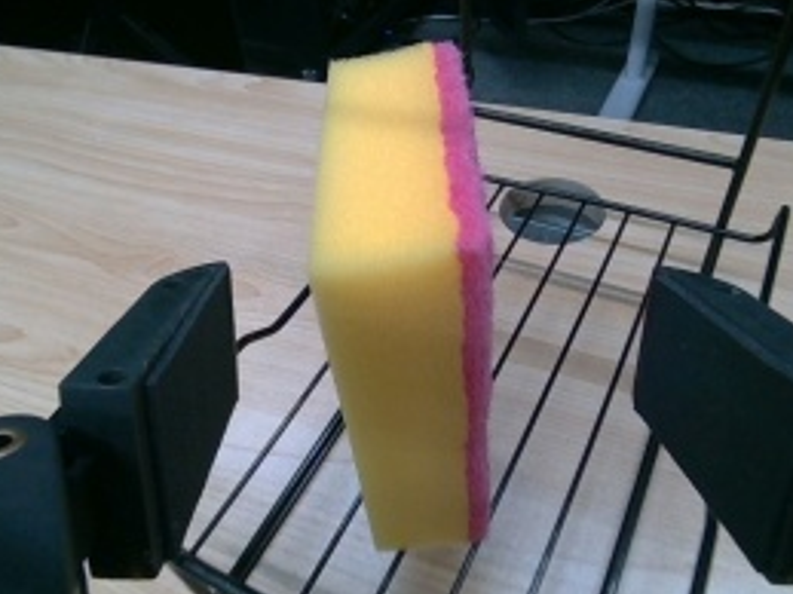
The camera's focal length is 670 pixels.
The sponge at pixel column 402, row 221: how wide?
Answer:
0.029m.
